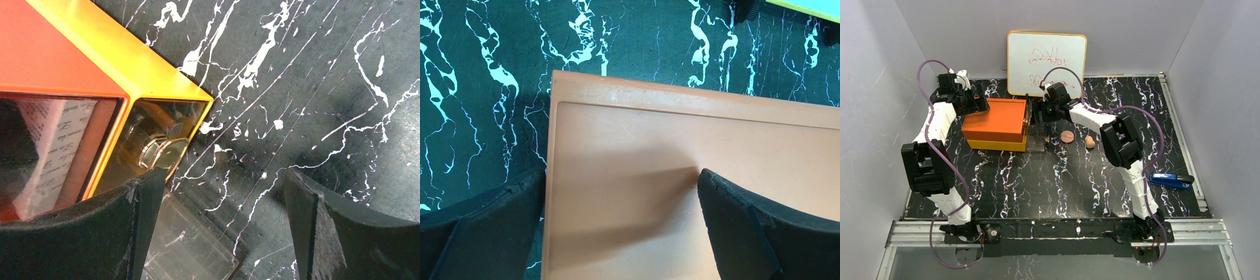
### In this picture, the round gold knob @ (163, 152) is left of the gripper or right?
left

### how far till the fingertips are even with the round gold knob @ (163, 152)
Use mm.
roughly 15mm

